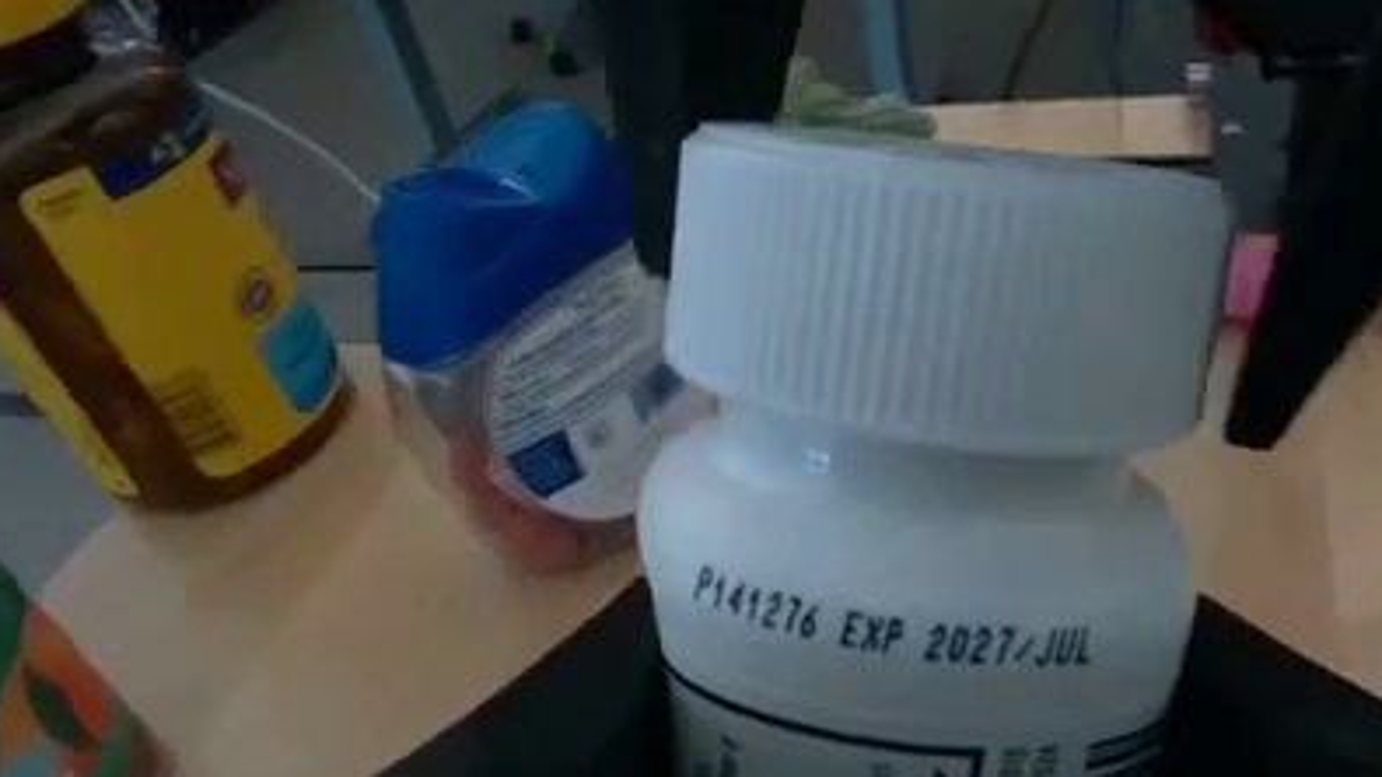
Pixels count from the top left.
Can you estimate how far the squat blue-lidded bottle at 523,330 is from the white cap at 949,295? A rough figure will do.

about 6 inches

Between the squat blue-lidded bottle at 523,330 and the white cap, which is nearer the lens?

the white cap

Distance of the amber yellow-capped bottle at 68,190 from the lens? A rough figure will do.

about 10 inches

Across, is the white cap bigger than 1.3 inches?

no

